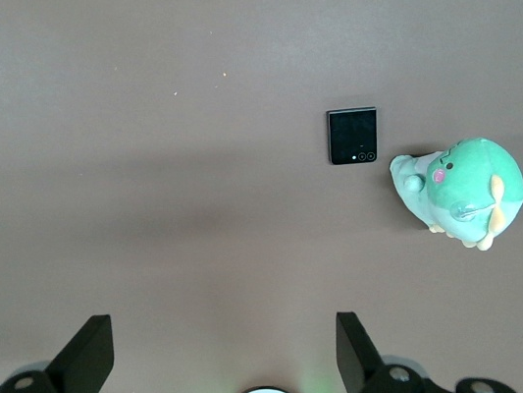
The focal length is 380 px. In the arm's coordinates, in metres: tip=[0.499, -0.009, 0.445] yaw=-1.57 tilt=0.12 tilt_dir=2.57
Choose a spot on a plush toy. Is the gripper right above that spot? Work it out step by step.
Plush toy: pixel (464, 190)
Going straight down, the gripper lands at: (258, 158)
Gap right in the image ~ 0.239 m
Gap up in the image ~ -0.011 m
Image right, in the arm's axes = (cos(yaw), sin(yaw)) = (cos(-1.57), sin(-1.57)) = (0.001, -1.000)
Image up, in the arm's axes = (-sin(yaw), cos(yaw)) = (1.000, 0.001)
Move = gap right * image right + gap up * image up = 0.239 * (0.001, -1.000) + (-0.011) * (1.000, 0.001) = (-0.011, -0.239) m
Goal = tip + move = (0.499, -0.009) + (-0.011, -0.239) = (0.488, -0.248) m
Distance to move = sqrt((-0.011)**2 + (-0.239)**2) = 0.239 m
Lined up (within 0.02 m)? 0.239 >= 0.02, so no
